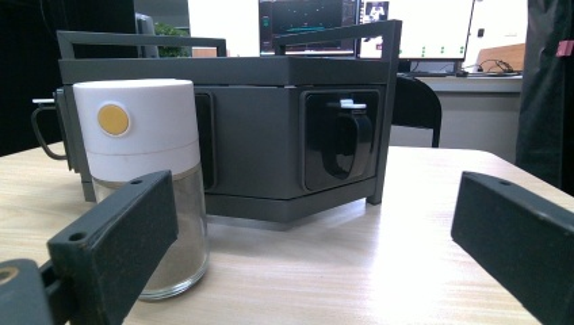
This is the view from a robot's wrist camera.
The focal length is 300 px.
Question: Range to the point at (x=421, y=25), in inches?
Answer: 66.8

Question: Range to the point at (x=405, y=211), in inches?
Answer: 11.7

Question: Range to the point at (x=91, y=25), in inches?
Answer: 54.8

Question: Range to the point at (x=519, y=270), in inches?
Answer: 2.9

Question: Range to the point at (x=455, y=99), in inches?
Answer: 60.1

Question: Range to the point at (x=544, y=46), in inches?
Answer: 44.7

